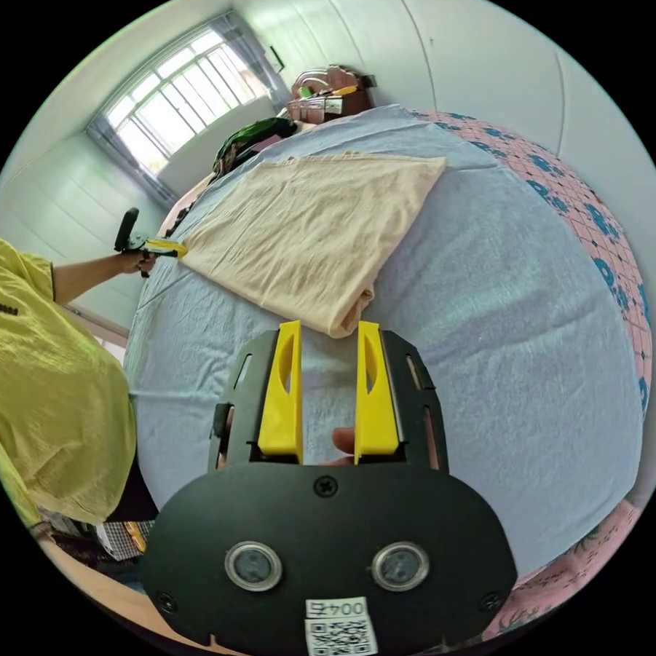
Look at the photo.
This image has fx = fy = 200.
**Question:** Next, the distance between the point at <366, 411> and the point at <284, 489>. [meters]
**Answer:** 0.039 meters

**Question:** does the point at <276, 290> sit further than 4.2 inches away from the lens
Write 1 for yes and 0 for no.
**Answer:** 1

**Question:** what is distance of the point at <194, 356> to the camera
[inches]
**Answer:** 10.1 inches

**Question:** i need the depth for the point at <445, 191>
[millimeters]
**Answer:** 212 millimeters

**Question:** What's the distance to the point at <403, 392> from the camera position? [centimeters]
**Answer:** 7.4 centimeters

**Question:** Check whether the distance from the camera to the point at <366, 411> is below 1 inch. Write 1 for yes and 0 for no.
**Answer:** 0

